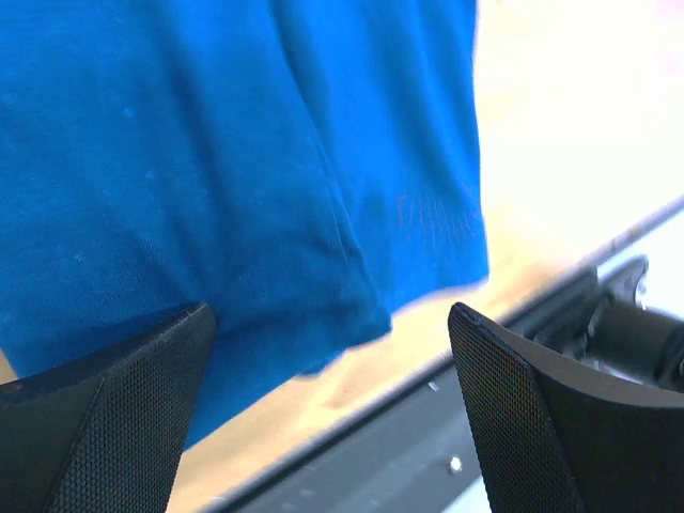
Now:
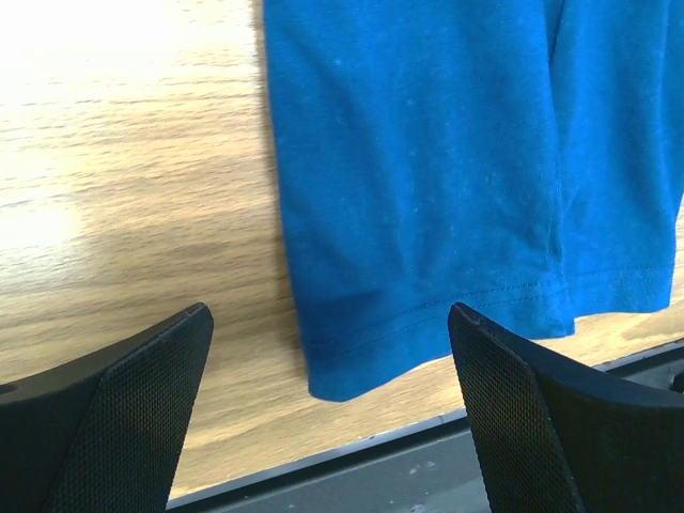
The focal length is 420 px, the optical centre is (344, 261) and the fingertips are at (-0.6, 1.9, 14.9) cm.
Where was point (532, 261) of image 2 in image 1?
[330, 268]
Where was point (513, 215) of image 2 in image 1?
[293, 227]
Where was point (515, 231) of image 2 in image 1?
[302, 242]
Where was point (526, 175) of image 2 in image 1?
[294, 182]
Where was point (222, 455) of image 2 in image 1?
out of view
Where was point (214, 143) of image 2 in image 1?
out of view
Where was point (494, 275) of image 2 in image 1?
[292, 293]
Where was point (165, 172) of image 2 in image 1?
out of view
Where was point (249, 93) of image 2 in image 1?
out of view
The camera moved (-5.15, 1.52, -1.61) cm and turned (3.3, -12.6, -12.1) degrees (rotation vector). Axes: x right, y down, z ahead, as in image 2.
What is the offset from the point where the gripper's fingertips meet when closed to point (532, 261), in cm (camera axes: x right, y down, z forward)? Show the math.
In image 1: (330, 268)
Lens distortion: small
With the camera's turn undone = (330, 268) rotated by (-3.3, 12.6, 12.1) degrees = (419, 299)
Disparity in x = 419 - 532 = -113 px
Pixels from centre = 419 - 344 = 75 px
Depth = (focal length * move right - pixels from centre * move ahead) / disparity = (420 * (-5.15) - 75 * (-1.61)) / (-113) = (-2163 - (-120.75)) / (-113) = -2042.25 / (-113) = 18.1 cm
Right of the camera = (x - centre x) * depth / focal length = (532 - 344) * 18.1 / 420 = 8.1 cm
Down from the camera = (y - centre y) * depth / focal length = (261 - 261) * 18.1 / 420 = 0.0 cm
From the fingertips = (right, down, depth) - fingertips = (8.1, 0.0, 18.1) - (-0.6, 1.9, 14.9) = (8.7, -1.9, 3.2) cm
If I closed now, would that point be between the fingertips? no
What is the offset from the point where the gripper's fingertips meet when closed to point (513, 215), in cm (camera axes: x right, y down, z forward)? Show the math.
In image 1: (293, 227)
Lens distortion: small
With the camera's turn undone = (293, 227) rotated by (-3.3, 12.6, 12.1) degrees = (391, 251)
Disparity in x = 391 - 513 = -122 px
Pixels from centre = 391 - 344 = 47 px
Depth = (focal length * move right - pixels from centre * move ahead) / disparity = (420 * (-5.15) - 47 * (-1.61)) / (-122) = (-2163 - (-75.67)) / (-122) = -2087.33 / (-122) = 17.1 cm
Right of the camera = (x - centre x) * depth / focal length = (513 - 344) * 17.1 / 420 = 6.9 cm
Down from the camera = (y - centre y) * depth / focal length = (215 - 261) * 17.1 / 420 = -1.9 cm
From the fingertips = (right, down, depth) - fingertips = (6.9, -1.9, 17.1) - (-0.6, 1.9, 14.9) = (7.5, -3.8, 2.2) cm
If I closed now, would that point be between the fingertips? no
